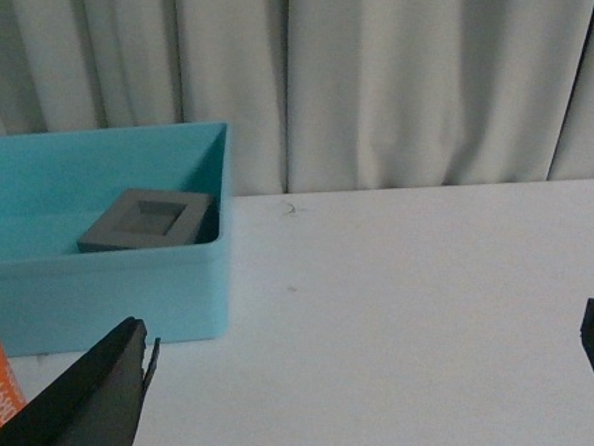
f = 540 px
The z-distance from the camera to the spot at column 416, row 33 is 55.7cm.
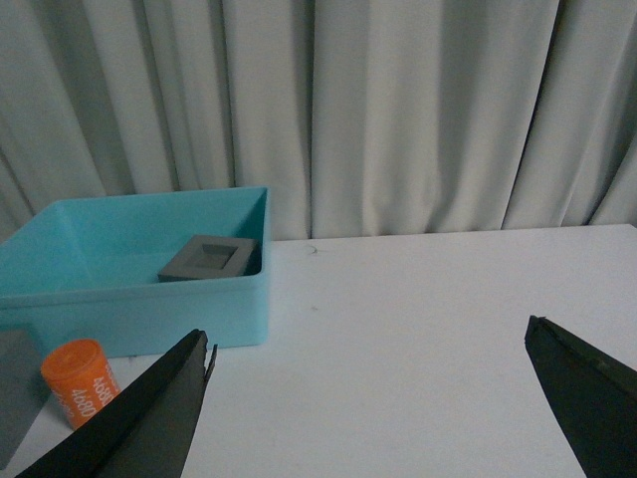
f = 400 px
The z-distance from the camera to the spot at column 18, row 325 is 39.8cm.
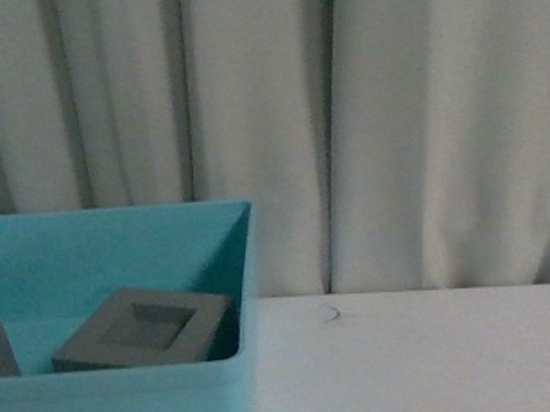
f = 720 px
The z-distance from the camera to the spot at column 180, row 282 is 63.0cm.
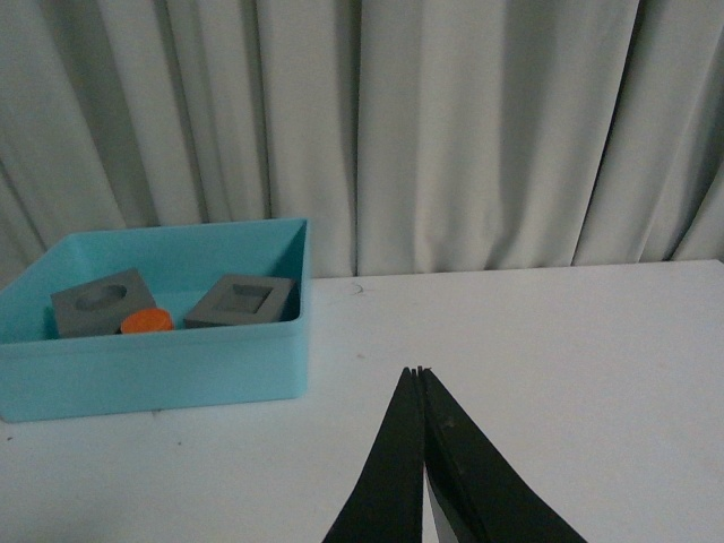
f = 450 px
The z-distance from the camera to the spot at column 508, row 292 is 62.0cm.
